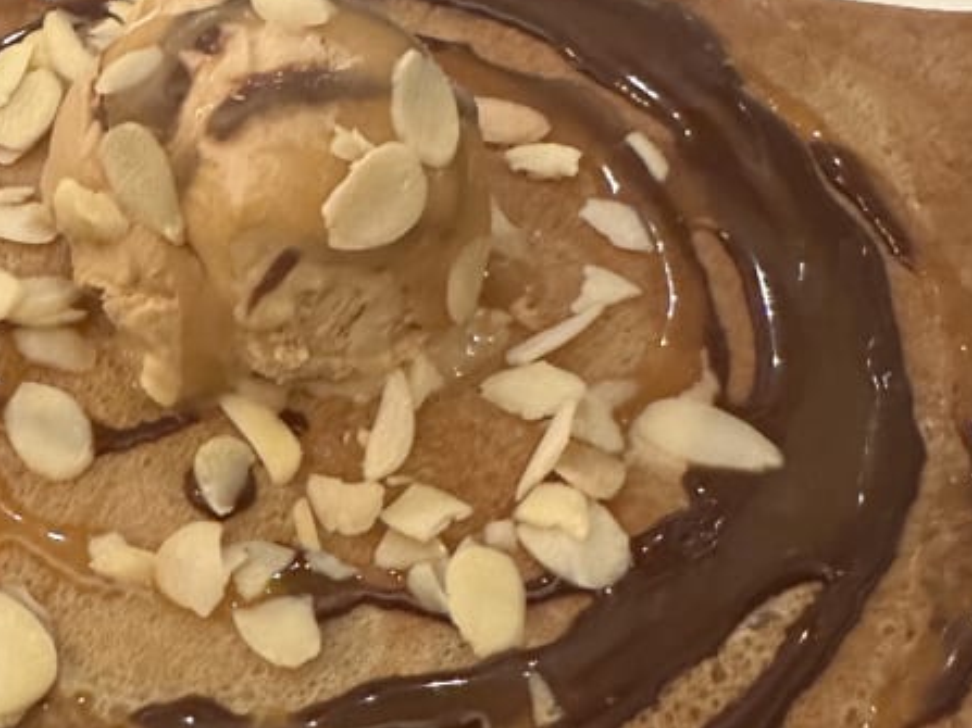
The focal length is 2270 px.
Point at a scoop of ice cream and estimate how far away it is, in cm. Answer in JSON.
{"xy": [270, 190], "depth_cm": 26.5}
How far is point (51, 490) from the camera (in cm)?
26.6
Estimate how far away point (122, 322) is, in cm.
27.3
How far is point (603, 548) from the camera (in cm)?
25.9
